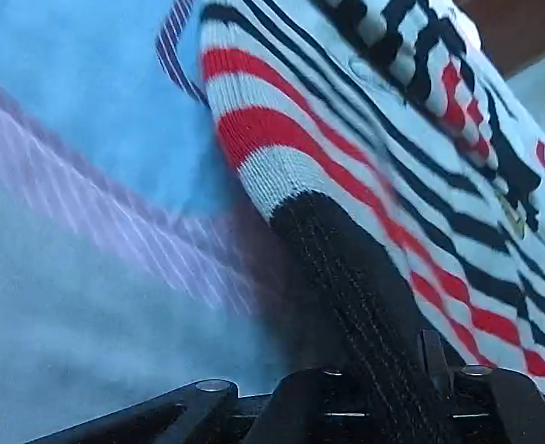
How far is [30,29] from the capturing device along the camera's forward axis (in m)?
0.124

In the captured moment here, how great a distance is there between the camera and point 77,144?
0.122 metres

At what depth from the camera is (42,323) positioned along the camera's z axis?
9.7 cm

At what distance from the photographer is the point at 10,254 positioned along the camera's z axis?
97 mm

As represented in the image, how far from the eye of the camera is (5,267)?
0.095 m

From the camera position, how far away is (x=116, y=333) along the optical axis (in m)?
0.110

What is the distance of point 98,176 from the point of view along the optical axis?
0.123 metres

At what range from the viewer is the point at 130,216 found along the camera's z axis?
12.6 centimetres
